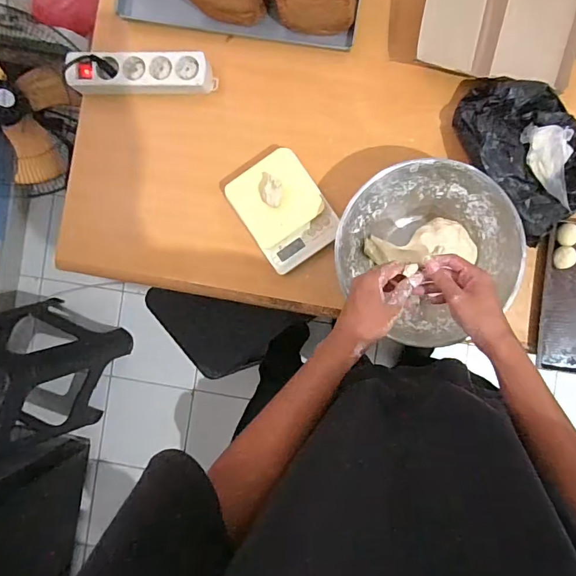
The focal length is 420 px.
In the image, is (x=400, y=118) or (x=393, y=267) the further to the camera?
(x=400, y=118)

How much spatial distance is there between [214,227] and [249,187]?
10.3cm

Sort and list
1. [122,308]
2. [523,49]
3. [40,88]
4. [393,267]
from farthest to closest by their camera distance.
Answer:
[122,308], [40,88], [523,49], [393,267]

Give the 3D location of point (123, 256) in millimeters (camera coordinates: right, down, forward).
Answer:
(-276, -56, 760)

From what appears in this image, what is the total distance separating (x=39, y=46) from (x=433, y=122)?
1.125m

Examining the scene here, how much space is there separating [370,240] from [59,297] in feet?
4.076

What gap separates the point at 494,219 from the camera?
603 mm

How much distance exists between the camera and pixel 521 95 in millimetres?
581

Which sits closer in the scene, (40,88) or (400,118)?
(400,118)

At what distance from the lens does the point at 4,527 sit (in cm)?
126.4

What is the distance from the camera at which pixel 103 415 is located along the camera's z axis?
155.1 centimetres

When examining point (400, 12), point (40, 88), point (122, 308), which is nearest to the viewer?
point (400, 12)

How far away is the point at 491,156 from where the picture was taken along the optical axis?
2.067 ft

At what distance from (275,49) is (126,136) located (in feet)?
0.959

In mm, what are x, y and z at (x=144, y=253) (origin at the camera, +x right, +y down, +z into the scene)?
(-241, -62, 759)

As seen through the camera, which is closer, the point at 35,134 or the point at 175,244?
the point at 175,244

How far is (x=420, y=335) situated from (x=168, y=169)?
50.2cm

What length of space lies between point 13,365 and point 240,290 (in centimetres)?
76.8

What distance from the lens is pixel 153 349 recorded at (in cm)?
157.7

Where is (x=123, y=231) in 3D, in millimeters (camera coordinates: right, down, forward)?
(-279, -99, 763)

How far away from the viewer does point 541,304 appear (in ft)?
2.104

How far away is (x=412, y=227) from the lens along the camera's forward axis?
0.678m

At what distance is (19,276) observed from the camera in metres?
1.583
